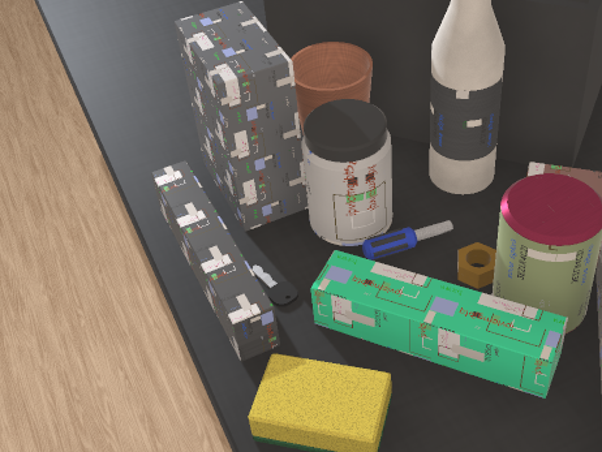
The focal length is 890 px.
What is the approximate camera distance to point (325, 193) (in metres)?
0.722

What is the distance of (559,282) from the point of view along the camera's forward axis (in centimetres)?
62.7

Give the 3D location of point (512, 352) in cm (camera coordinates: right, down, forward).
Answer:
(14.9, 8.9, 61.9)

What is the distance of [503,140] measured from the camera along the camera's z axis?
813 millimetres

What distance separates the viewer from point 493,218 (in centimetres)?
77.5

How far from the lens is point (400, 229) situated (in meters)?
0.749

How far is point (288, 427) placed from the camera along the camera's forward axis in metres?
0.609

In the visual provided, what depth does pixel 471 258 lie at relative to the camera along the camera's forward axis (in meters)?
0.733

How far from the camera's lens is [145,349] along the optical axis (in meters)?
1.815

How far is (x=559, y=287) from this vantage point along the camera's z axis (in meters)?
0.631
